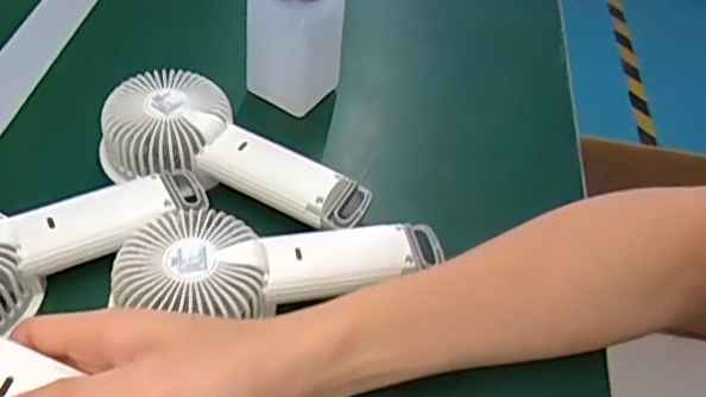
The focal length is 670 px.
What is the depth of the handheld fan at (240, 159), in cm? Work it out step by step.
Edges: (101, 130), (371, 193)
Actual size ≈ 17.3 cm
Size in pixels = sqrt((371 - 101)^2 + (193 - 130)^2) = 277 px
Depth = focal length * actual size / size in pixels = 670 * 17.3 / 277 = 41.8 cm
